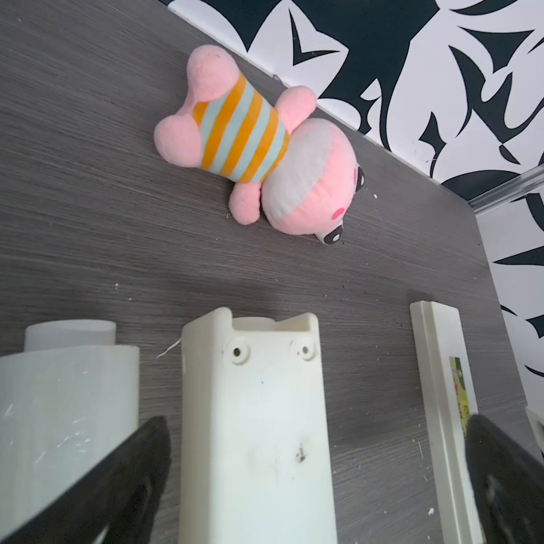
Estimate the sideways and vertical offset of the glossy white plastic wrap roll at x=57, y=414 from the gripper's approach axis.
11.2 centimetres left / 2.9 centimetres down.

